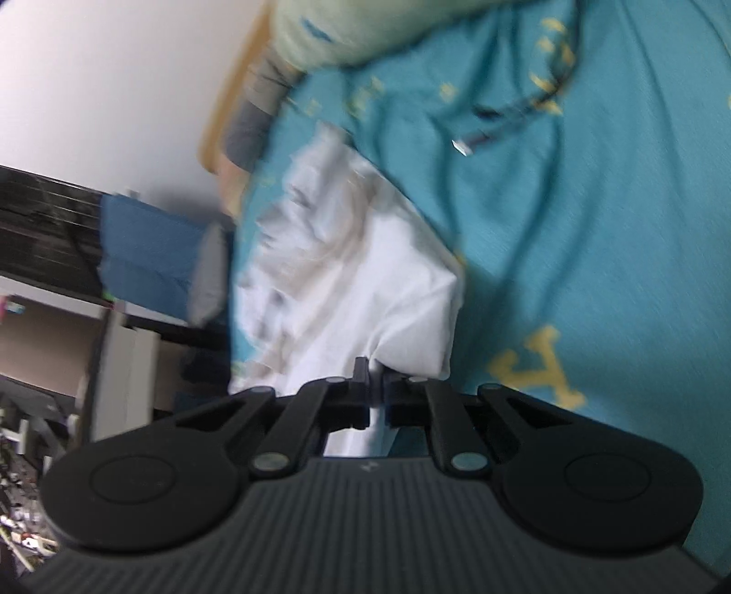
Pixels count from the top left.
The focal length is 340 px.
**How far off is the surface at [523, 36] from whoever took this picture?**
20.3 cm.

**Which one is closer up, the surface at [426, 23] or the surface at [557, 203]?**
The surface at [557, 203].

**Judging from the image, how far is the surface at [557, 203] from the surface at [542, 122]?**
7.1 cm.

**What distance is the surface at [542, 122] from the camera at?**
19.3 cm.

